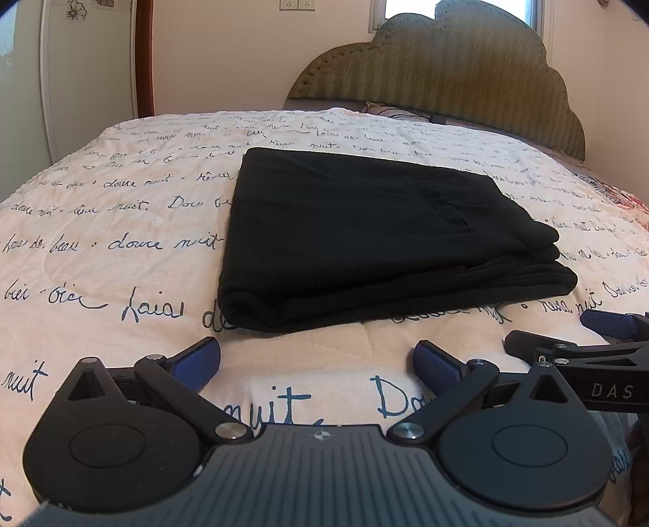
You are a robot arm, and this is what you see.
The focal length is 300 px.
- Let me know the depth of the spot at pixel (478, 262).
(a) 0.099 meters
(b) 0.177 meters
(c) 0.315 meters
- (b)
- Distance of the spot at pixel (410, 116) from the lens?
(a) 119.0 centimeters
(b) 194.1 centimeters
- (a)
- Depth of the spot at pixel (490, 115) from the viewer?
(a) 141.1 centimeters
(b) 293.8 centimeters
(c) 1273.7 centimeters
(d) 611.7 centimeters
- (a)
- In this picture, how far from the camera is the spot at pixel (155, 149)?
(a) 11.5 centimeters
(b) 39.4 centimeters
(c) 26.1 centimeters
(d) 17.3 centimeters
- (b)
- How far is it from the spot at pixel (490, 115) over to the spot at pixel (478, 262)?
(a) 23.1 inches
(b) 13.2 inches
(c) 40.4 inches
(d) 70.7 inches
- (d)
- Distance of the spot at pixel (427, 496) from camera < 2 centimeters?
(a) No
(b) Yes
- (a)
